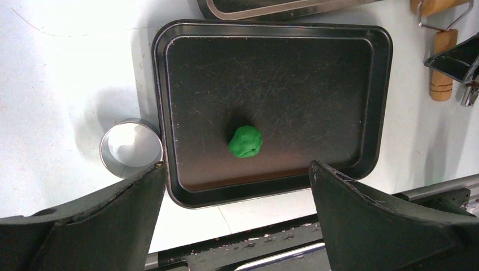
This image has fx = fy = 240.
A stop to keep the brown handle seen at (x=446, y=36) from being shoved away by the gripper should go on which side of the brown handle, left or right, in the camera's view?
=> right
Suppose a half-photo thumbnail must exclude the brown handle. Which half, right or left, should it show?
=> left
